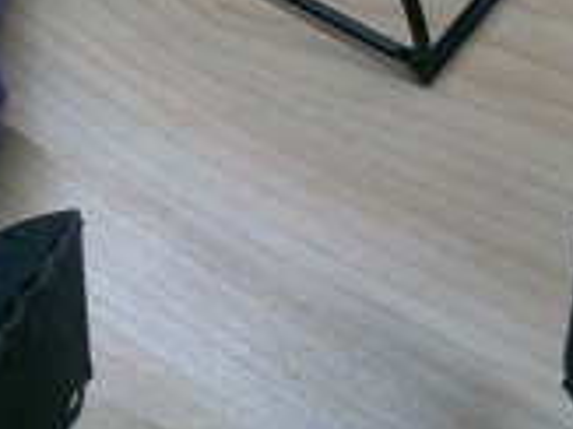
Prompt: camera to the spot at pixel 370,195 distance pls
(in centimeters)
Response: About 15.2cm

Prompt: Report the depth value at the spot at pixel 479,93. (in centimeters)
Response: About 16.2cm

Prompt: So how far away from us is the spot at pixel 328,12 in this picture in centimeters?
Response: About 17.2cm

